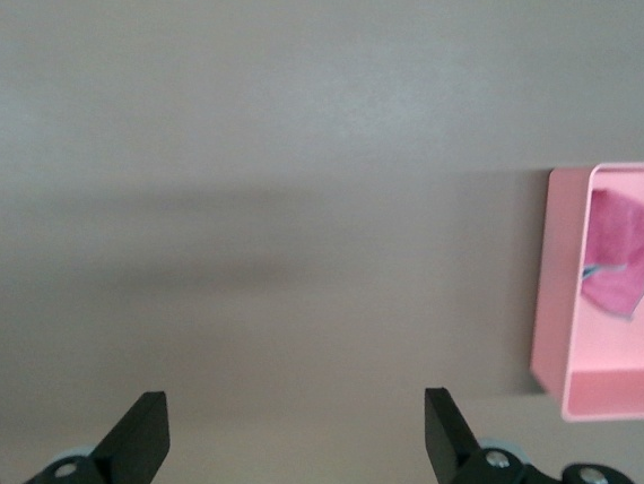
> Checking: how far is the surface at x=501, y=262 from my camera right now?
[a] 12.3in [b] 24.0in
[b] 24.0in
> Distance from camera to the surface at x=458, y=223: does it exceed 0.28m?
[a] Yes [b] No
[a] Yes
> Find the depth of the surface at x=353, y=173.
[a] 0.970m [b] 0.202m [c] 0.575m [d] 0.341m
[c] 0.575m
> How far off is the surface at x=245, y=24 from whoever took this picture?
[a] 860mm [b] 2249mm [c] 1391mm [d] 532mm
[d] 532mm
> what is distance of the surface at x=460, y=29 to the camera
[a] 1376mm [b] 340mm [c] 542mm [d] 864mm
[c] 542mm
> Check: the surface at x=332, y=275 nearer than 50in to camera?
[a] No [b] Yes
[b] Yes
